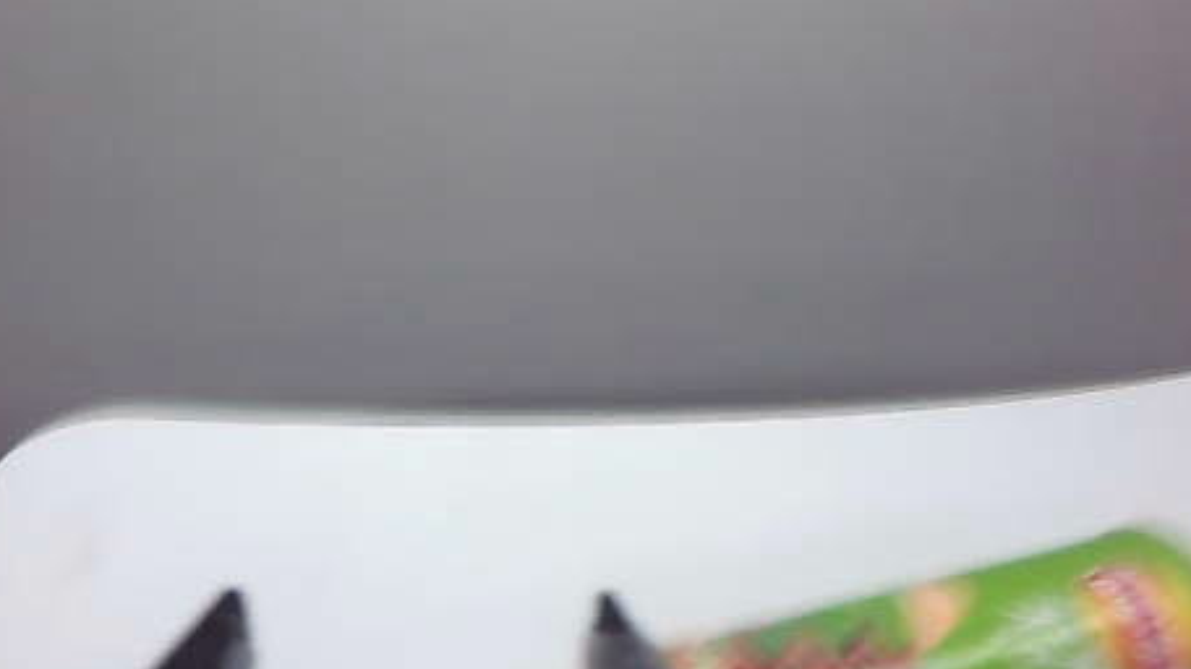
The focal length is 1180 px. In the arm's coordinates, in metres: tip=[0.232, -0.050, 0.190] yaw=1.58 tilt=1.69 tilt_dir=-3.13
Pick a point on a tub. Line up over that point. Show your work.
Tub: pixel (980, 667)
Spot straight below the gripper: below the image
Error right in the image: about 0.151 m
Error up in the image: about 0.189 m
Image right, in the arm's axes = (cos(yaw), sin(yaw)) = (cos(1.58), sin(1.58)) = (-0.009, 1.000)
Image up, in the arm's axes = (-sin(yaw), cos(yaw)) = (-1.000, -0.009)
Move = error right * image right + error up * image up = 0.151 * (-0.009, 1.000) + 0.189 * (-1.000, -0.009) = (-0.190, 0.149) m
Target = tip + move = (0.232, -0.050) + (-0.190, 0.149) = (0.042, 0.099) m
Length of the move = sqrt((-0.190)^2 + 0.149^2) = 0.241 m
Lined up already (within 0.02 m)? 0.241 >= 0.02, so no
